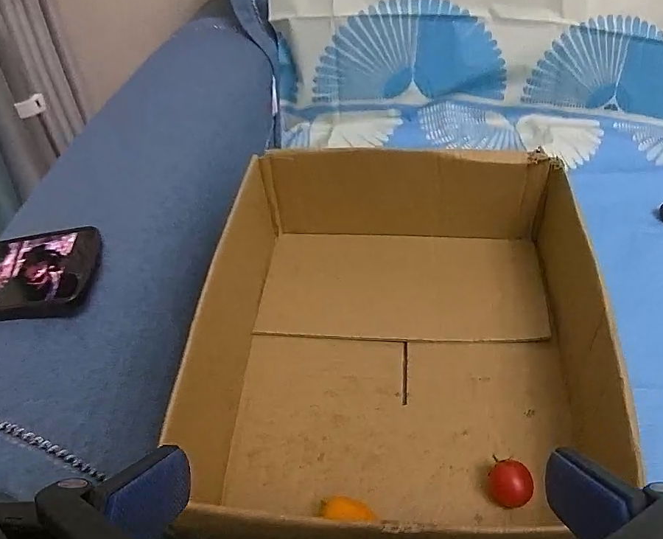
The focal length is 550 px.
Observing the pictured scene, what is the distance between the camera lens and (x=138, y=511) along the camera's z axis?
0.347 feet

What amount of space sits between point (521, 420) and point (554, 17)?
553 millimetres

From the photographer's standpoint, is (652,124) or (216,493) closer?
(216,493)

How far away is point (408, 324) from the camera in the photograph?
475mm

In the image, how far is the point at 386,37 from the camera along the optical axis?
703 millimetres

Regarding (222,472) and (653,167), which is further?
(653,167)

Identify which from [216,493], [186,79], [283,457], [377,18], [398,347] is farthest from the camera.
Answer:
[377,18]

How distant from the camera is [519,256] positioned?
0.517m

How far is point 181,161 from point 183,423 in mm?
269

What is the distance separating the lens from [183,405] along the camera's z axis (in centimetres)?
33.3

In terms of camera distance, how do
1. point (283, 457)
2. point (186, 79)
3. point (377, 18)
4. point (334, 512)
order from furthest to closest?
point (377, 18), point (186, 79), point (283, 457), point (334, 512)

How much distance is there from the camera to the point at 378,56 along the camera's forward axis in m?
0.718

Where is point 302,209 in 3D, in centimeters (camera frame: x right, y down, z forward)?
(-2.9, -6.0, 54.5)

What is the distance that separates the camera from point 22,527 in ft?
0.266

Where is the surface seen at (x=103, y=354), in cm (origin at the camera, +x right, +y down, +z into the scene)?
(-15.5, 5.4, 34.6)

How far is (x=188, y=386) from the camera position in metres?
0.345

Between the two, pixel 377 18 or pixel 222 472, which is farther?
pixel 377 18

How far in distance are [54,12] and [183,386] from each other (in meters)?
0.931

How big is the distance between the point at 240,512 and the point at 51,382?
152mm

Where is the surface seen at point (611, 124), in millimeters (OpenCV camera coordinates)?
(399, -218, 704)

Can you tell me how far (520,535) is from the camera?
244 millimetres

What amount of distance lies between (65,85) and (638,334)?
3.484 ft

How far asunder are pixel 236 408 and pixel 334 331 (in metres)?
0.110
